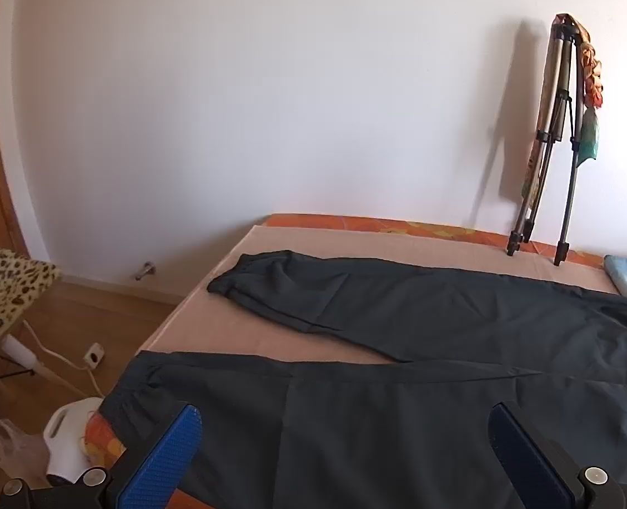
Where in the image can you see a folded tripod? 558,119
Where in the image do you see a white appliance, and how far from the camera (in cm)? 69,435, 38cm
